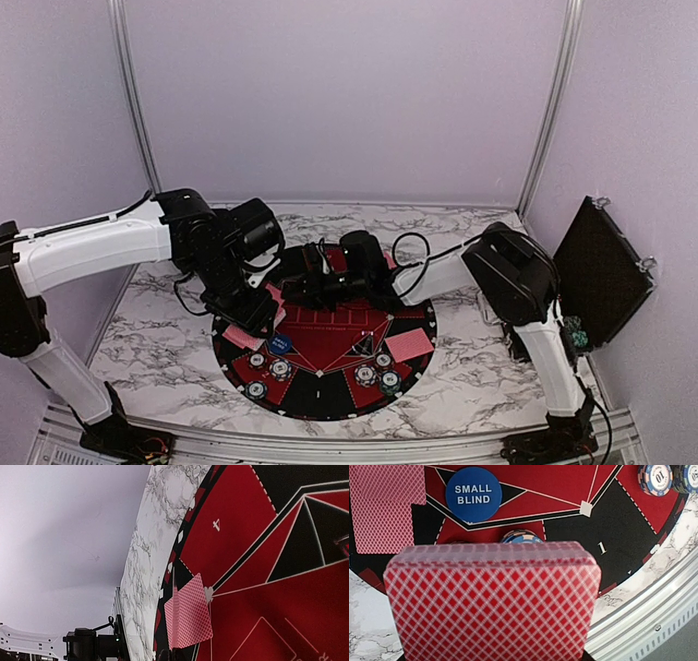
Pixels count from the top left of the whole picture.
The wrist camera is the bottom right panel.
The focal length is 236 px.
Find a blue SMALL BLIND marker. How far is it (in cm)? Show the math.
Position in the image: (473, 495)
Endpoints: (452, 477), (496, 511)
Size in pixels = √((496 - 452)² + (511 - 477)²) = 56 px
Physical size ≈ 4.8 cm
Distance from the camera = focal length · physical size / size in pixels = 236 · 4.8 / 56 = 20.2 cm
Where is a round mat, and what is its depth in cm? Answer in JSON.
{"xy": [544, 469], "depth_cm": 20.1}
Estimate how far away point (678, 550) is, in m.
0.23
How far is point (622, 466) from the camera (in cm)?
20.3
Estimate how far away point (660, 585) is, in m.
0.24
